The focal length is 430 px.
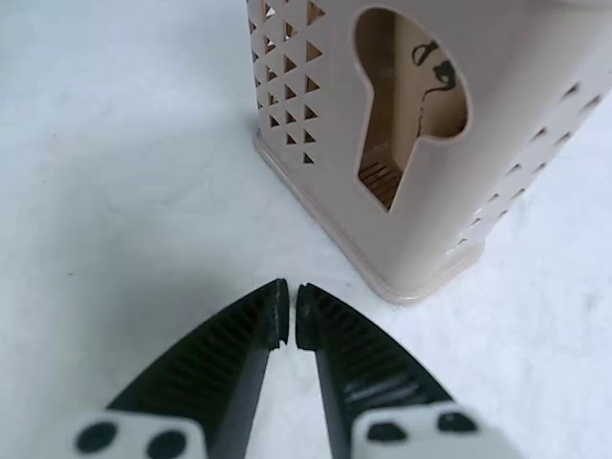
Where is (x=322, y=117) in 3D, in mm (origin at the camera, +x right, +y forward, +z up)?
(3, 185, 48)

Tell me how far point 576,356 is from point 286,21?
204 mm

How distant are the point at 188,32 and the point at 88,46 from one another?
72 millimetres

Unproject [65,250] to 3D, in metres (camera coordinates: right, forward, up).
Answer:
(-0.130, 0.226, -0.010)

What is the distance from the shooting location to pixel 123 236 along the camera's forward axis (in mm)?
232

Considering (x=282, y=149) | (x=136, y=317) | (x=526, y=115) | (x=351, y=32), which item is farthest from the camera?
(x=282, y=149)

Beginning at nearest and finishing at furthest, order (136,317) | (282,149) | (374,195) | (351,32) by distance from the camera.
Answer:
(351,32), (374,195), (136,317), (282,149)

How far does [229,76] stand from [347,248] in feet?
0.52

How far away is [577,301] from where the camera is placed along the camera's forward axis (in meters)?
0.23

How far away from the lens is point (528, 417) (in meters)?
0.20

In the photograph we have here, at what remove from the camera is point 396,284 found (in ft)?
0.69

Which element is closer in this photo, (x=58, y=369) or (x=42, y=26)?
(x=58, y=369)

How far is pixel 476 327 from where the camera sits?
21.6 cm

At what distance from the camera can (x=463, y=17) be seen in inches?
3.99

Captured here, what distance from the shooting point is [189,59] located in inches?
12.23

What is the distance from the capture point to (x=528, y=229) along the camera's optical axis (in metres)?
0.25

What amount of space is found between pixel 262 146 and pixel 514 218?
0.512ft

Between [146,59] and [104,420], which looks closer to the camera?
[104,420]

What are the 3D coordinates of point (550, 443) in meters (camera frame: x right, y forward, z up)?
(0.103, 0.190, -0.094)

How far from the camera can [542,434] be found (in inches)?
7.52

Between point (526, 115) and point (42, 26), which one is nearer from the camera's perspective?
point (526, 115)

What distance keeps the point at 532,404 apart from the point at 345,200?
0.415 ft

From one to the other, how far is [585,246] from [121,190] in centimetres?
26.5
